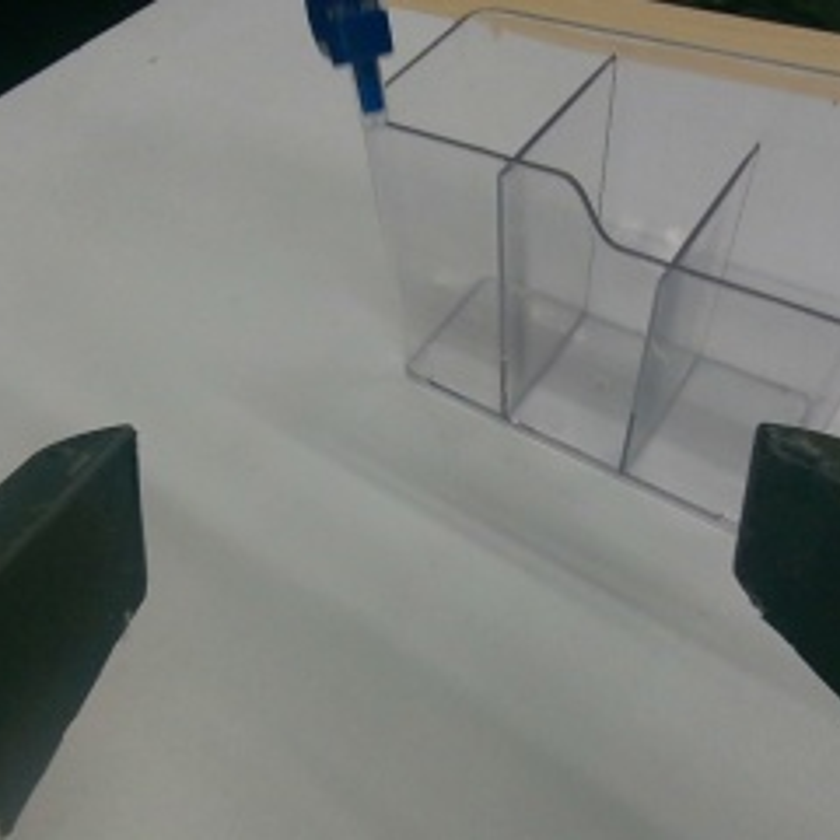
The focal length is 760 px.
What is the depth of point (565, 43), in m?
0.204
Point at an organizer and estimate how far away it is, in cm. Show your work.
Location: (663, 201)
Edges: (535, 436), (711, 55)
Apparent size = √((711 − 535)² + (436 − 55)²) = 420 px
Actual size ≈ 11.4 cm
Distance from the camera = focal length × actual size / apparent size = 760 × 11.4 / 420 = 20.6 cm
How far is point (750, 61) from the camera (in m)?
0.180
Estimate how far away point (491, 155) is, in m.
0.170
